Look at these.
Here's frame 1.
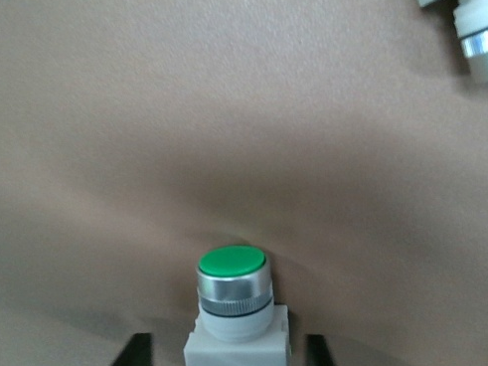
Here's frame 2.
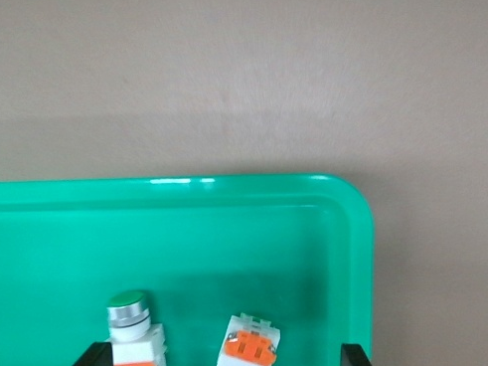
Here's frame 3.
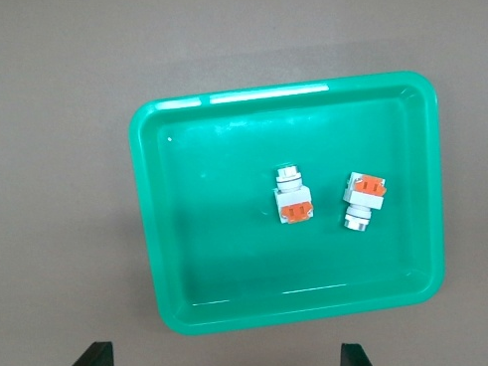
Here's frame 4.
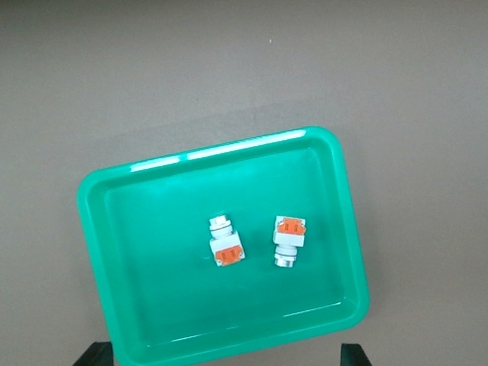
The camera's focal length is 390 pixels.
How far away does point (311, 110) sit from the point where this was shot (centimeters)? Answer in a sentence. Point (311, 110) sits about 50.9 cm away.
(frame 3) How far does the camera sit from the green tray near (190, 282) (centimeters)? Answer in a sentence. I'd say 45.2 cm.
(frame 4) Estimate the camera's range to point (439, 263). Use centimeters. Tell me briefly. 51.6 cm.
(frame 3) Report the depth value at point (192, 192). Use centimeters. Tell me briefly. 44.2 cm from the camera.
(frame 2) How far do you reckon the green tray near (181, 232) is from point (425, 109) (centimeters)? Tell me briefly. Around 18.8 cm, point to point.
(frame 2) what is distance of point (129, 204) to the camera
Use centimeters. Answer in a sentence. The camera is 26.7 cm from point (129, 204).
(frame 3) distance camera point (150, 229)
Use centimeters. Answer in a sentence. That's 41.3 cm.
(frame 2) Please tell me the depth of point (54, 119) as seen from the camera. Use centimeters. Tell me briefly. Depth: 27.3 cm.
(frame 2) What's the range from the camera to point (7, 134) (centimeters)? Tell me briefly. Somewhere near 27.6 cm.
